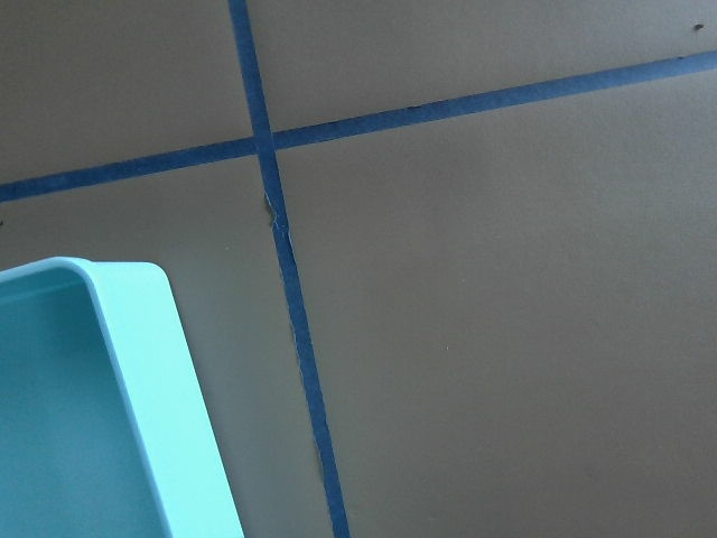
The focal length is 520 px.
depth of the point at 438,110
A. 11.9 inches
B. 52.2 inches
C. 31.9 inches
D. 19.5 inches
A
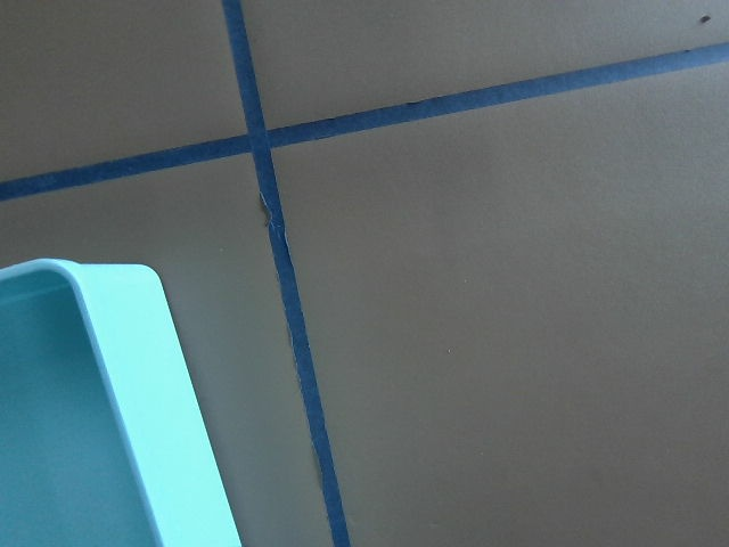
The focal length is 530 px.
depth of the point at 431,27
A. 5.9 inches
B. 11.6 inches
B
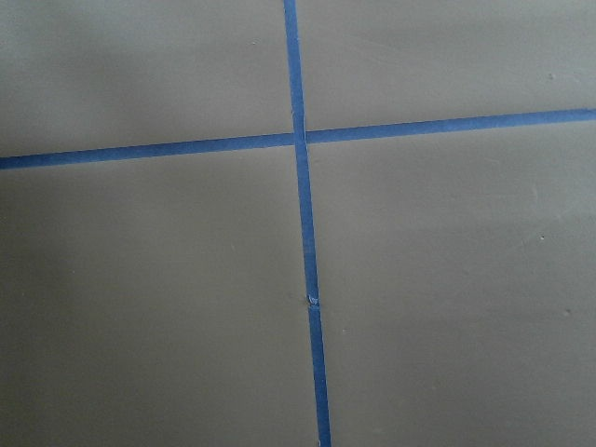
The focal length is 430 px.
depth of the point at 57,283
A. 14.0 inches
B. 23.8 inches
A
